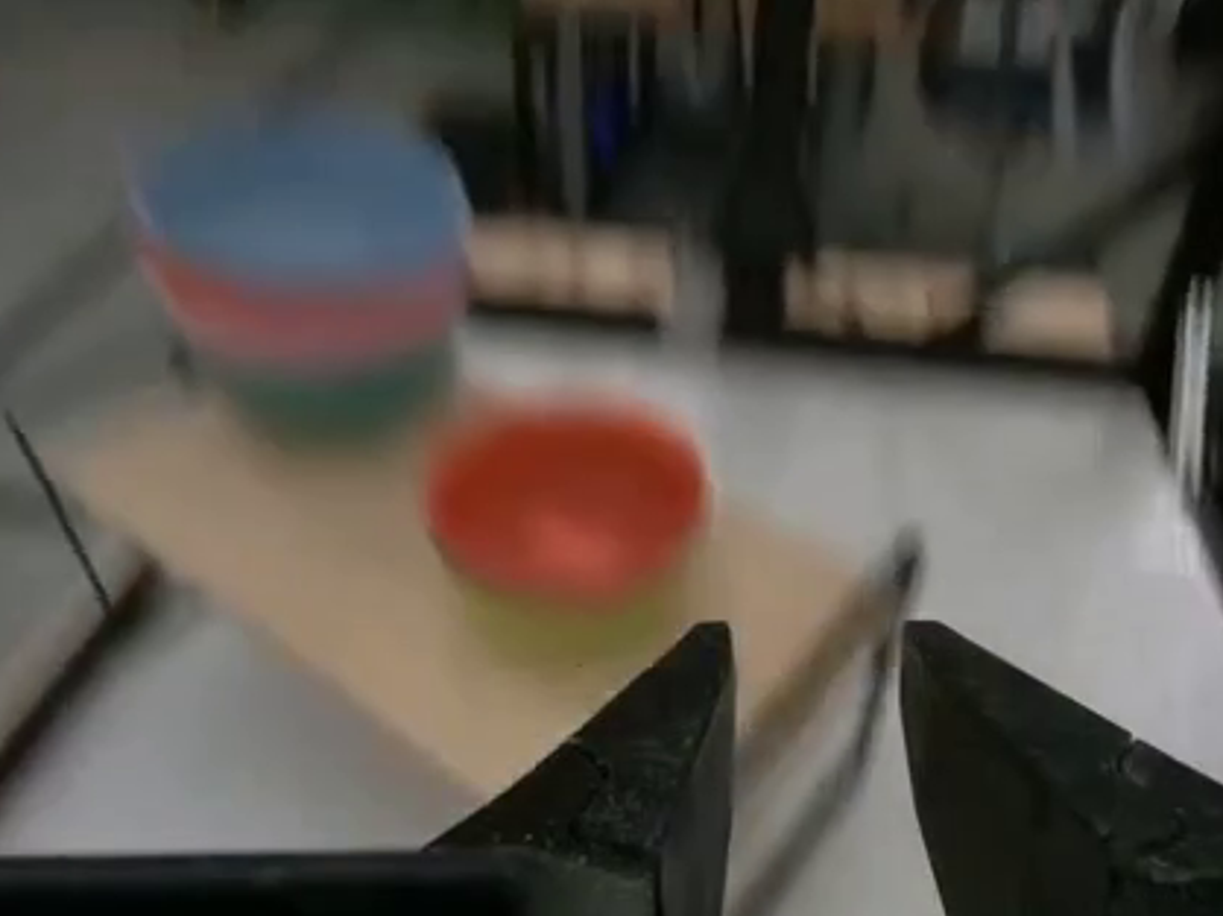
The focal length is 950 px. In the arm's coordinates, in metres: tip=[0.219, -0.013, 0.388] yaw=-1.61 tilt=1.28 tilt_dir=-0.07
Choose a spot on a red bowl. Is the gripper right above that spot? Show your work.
Red bowl: pixel (563, 496)
Where the gripper would land: below the image
Offset right in the image ≈ -0.071 m
Offset up in the image ≈ 0.268 m
Image right, in the arm's axes = (cos(yaw), sin(yaw)) = (cos(-1.61), sin(-1.61)) = (-0.039, -0.999)
Image up, in the arm's axes = (-sin(yaw), cos(yaw)) = (0.999, -0.039)
Move = offset right × image right + offset up × image up = -0.071 × (-0.039, -0.999) + 0.268 × (0.999, -0.039) = (0.271, 0.060) m
New position = tip + move = (0.219, -0.013) + (0.271, 0.060) = (0.490, 0.047) m
Distance to move = √(0.271² + 0.060²) = 0.278 m
Lined up (within 0.02 m)? 0.278 ≥ 0.02, so no
